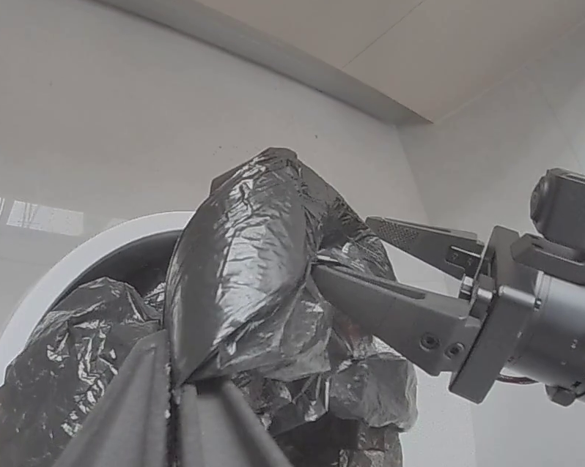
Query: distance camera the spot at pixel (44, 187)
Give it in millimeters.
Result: Approximately 367 mm.
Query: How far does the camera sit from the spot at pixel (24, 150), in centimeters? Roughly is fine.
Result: Approximately 36 cm.
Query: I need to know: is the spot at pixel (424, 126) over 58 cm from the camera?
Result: Yes.
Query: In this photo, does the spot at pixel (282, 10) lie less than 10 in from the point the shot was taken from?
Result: No.
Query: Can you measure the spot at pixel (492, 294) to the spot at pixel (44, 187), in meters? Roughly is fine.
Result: Approximately 0.42 m.
